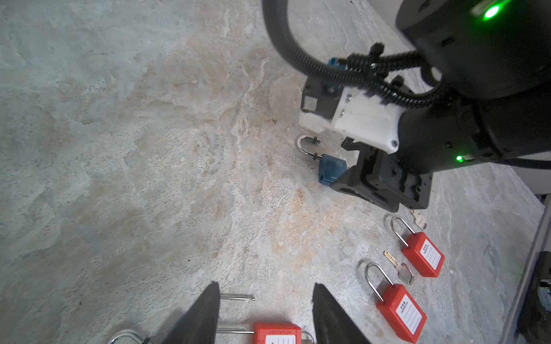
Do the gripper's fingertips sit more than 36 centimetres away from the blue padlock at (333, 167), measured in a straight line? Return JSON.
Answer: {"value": false}
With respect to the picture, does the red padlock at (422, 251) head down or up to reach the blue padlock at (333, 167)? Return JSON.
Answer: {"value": "up"}
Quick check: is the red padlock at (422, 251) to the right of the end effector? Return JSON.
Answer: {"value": true}
